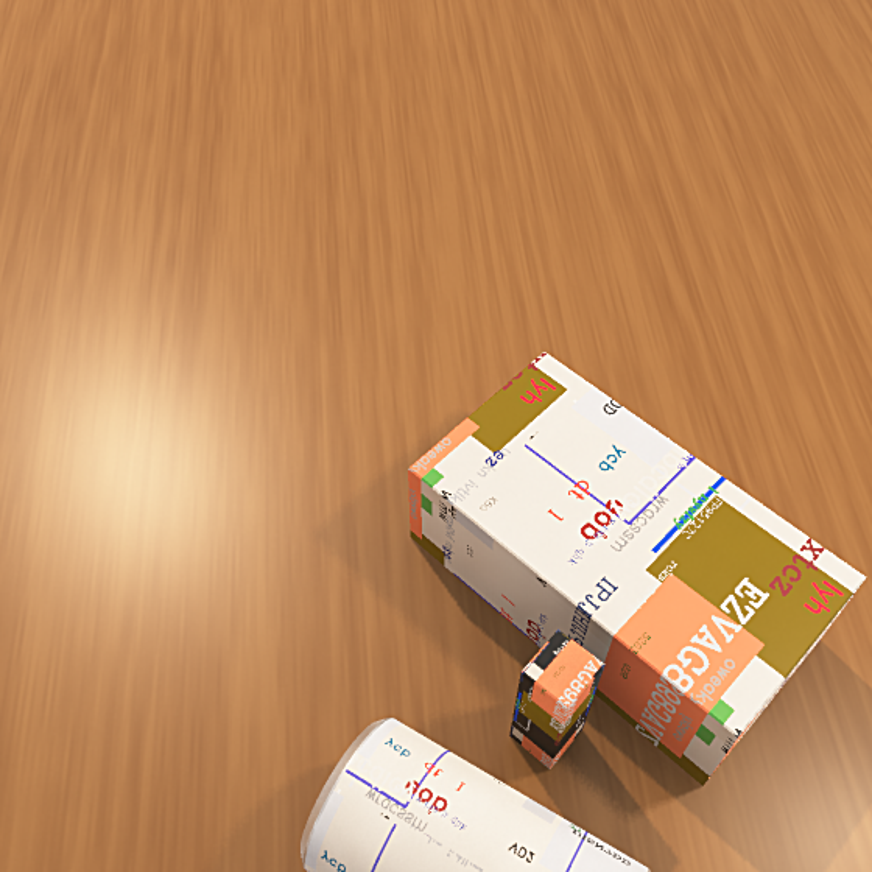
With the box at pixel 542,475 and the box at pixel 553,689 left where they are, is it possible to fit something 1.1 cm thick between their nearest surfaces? yes
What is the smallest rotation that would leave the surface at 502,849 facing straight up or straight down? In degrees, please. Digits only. 7
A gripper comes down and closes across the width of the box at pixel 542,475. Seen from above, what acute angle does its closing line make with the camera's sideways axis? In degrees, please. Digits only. 46
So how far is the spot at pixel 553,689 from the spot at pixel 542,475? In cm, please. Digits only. 10.4
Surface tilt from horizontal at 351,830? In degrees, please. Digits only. 32
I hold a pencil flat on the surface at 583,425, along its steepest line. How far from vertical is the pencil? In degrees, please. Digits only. 90
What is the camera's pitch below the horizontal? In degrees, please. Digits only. 55
